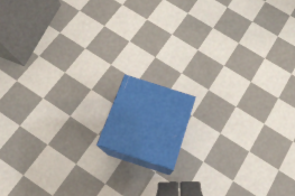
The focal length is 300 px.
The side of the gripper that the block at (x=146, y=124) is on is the left.
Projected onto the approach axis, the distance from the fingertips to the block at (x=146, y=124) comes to 1.4 centimeters.
